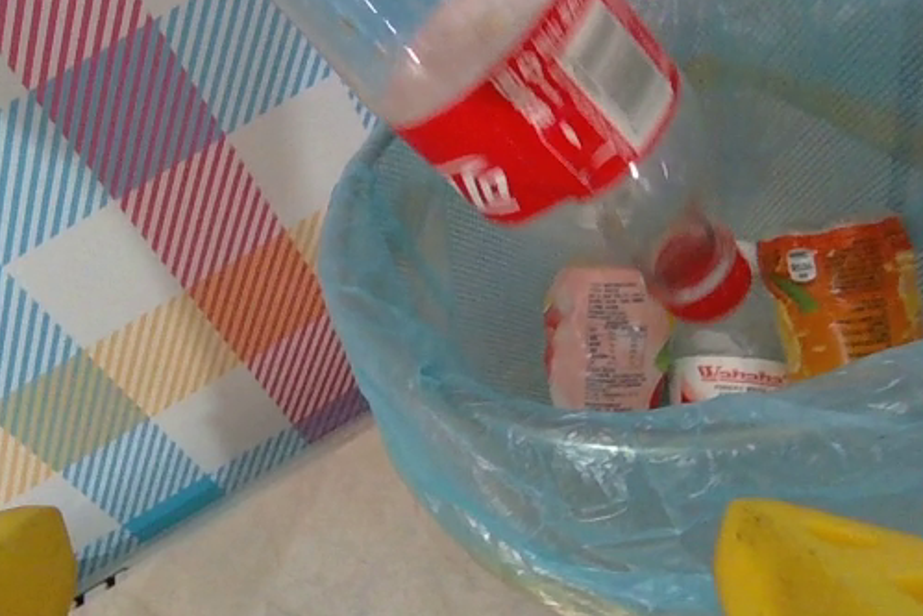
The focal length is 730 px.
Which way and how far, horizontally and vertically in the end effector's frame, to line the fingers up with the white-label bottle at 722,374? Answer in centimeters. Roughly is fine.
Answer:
To center the white-label bottle at 722,374 on the tool axis, the gripper moves 17 cm to the right and 14 cm down.
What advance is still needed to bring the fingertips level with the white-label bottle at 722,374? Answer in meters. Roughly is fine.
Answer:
0.24 m in the pointing direction.
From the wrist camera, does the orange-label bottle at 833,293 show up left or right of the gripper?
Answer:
Confirmed: right.
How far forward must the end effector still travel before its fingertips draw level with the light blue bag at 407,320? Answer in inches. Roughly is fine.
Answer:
5 in along the approach axis.
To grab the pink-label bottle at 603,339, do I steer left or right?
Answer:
From what I can see, right.
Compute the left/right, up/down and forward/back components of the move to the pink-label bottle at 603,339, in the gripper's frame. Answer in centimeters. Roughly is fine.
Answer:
The hand-frame displacement from the fingertips to the pink-label bottle at 603,339 is 11 cm to the right, 13 cm down and 26 cm forward.
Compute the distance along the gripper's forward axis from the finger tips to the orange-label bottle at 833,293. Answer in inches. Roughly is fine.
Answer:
9 in ahead.
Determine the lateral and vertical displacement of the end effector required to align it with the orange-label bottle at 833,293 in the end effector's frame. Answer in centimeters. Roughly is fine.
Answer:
Move 20 cm to the right and 8 cm down.
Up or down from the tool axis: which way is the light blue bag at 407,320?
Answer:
In gripper coordinates, the vertical direction toward the light blue bag at 407,320 is down.
